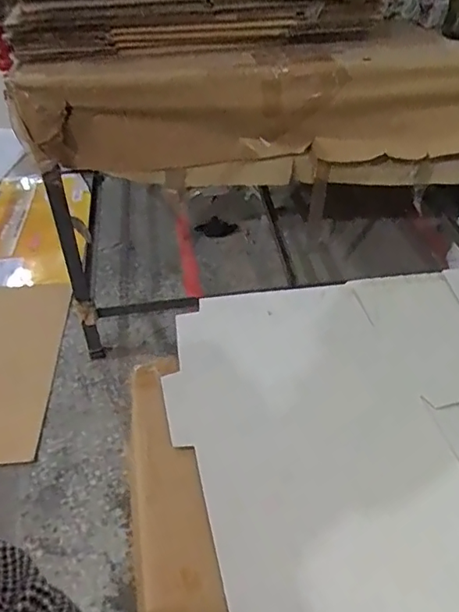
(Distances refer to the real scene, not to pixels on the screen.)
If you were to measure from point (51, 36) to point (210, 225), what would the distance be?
1177 mm

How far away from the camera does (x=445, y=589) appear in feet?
1.404

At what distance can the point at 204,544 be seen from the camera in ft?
1.511

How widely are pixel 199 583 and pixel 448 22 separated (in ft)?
4.277

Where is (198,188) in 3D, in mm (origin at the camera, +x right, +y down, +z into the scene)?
(-72, -278, 1245)

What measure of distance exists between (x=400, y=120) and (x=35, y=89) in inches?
31.49

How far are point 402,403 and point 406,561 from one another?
0.483ft

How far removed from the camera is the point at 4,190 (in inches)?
96.91

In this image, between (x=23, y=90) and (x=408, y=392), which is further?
(x=23, y=90)

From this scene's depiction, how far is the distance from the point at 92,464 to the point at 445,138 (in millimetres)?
1174

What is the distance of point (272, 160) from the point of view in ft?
4.028

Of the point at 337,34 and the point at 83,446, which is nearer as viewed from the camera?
the point at 337,34

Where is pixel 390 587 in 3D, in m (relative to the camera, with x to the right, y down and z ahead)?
(0.127, 0.221, 0.431)

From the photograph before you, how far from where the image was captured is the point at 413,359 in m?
0.556

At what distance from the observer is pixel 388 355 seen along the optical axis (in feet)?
1.820

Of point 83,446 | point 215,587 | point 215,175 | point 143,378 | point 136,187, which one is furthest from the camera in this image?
point 136,187

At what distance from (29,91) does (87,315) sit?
60.0 cm

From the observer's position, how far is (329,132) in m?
1.145

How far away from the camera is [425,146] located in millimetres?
1211

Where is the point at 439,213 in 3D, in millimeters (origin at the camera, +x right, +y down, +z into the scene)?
(804, -356, 1998)

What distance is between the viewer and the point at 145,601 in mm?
427

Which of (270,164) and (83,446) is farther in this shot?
(83,446)

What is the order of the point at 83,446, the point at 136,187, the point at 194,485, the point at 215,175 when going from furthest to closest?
the point at 136,187 → the point at 83,446 → the point at 215,175 → the point at 194,485
